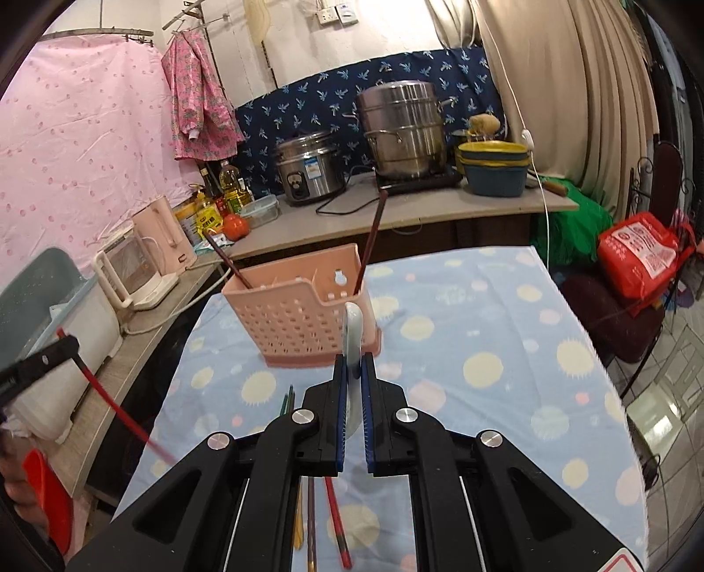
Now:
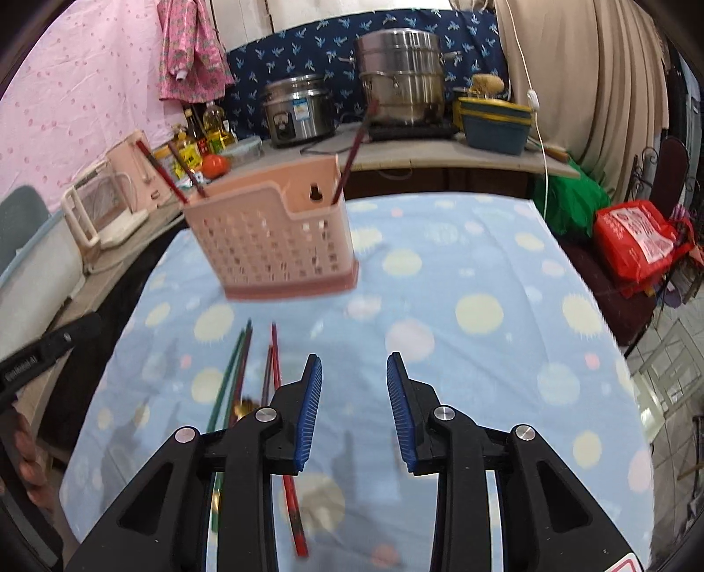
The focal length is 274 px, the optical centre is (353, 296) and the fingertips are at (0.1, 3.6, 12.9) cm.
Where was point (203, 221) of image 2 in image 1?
[245, 306]
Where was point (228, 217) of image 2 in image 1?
[268, 304]
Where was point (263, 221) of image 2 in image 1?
[300, 308]
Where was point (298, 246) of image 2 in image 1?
[330, 326]
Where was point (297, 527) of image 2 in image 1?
[343, 545]
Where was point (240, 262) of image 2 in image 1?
[280, 338]
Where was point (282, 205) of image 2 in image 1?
[315, 295]
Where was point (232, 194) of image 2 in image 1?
[271, 287]
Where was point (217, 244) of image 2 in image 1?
[259, 324]
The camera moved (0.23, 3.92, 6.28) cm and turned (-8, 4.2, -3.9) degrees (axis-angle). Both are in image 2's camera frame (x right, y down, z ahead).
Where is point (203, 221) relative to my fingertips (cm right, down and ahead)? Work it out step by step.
In image 1: (245, 306)
Lens distortion: too large to triangulate
Depth ≈ 26.3 cm
Right of the camera ≈ -16.8 cm
Down from the camera ≈ -8.4 cm
From the fingertips = (right, down, depth) - fingertips = (-16.8, -8.4, 26.3) - (0.1, 3.6, 12.9) = (-16.9, -12.0, 13.4) cm
Would closing now pinch that exact spot? no
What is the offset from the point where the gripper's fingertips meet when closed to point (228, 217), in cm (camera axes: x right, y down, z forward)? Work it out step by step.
In image 1: (268, 304)
Lens distortion: too large to triangulate
Depth ≈ 25.7 cm
Right of the camera ≈ -13.2 cm
Down from the camera ≈ -8.3 cm
From the fingertips = (right, down, depth) - fingertips = (-13.2, -8.3, 25.7) - (0.1, 3.6, 12.9) = (-13.3, -11.9, 12.8) cm
Would closing now pinch that exact spot? no
